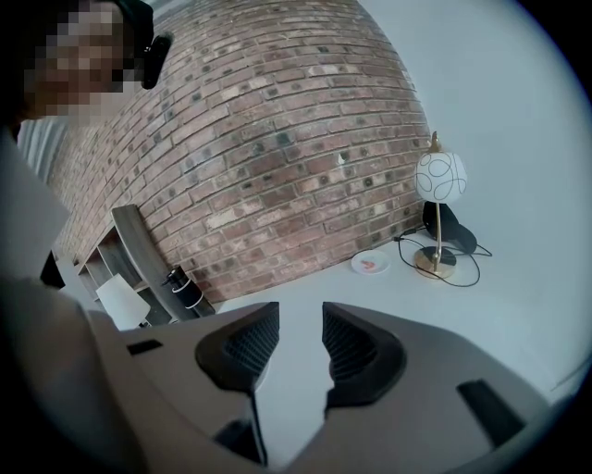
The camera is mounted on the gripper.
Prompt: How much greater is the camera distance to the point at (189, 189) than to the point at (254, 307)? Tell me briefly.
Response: The extra depth of the point at (189, 189) over the point at (254, 307) is 32.4 centimetres.

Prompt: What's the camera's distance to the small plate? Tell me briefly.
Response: The estimated depth of the small plate from the camera is 50.3 centimetres.

